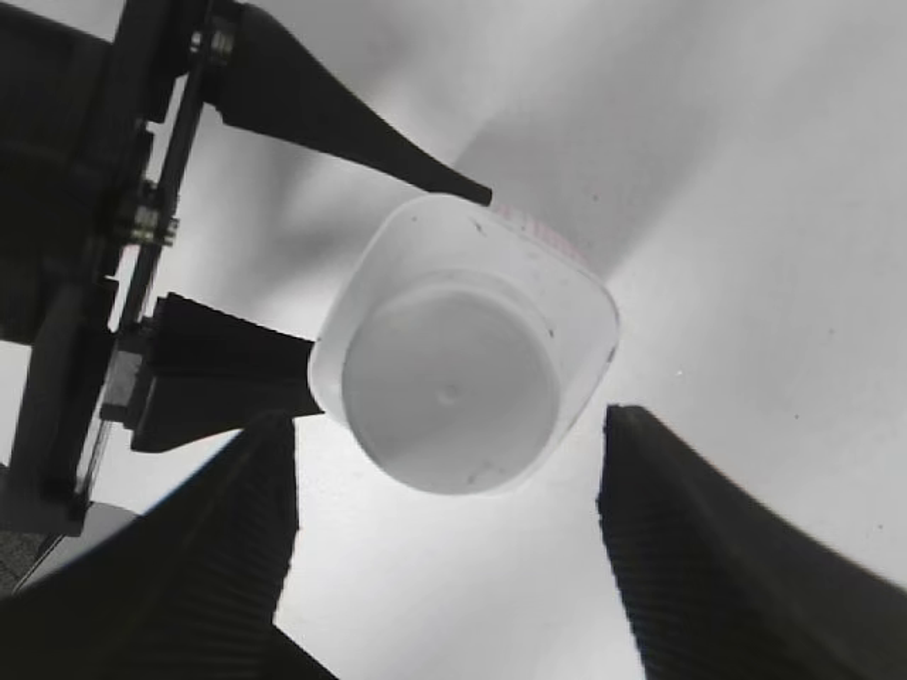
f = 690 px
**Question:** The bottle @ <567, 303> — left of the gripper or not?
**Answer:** no

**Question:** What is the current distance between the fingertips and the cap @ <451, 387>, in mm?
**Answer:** Something like 13 millimetres.

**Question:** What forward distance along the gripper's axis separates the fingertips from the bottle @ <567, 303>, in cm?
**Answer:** 3.0 centimetres along the approach axis.

